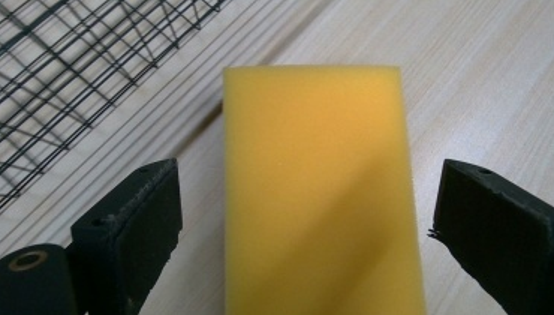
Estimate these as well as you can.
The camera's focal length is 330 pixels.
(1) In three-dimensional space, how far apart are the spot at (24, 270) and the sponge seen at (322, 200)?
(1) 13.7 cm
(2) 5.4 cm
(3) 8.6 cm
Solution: (3) 8.6 cm
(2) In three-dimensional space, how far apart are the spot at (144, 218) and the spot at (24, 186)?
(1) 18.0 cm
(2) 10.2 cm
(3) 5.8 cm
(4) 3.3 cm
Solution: (2) 10.2 cm
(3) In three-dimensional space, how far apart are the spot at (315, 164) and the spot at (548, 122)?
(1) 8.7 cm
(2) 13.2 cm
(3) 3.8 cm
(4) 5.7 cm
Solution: (2) 13.2 cm
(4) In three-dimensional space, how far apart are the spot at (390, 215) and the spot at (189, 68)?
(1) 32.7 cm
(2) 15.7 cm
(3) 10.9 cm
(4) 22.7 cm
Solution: (3) 10.9 cm
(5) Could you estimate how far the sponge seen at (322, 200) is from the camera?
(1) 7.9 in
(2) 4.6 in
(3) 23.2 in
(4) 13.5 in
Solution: (2) 4.6 in
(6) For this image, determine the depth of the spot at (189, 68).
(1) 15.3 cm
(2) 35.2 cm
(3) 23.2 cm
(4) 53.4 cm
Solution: (1) 15.3 cm
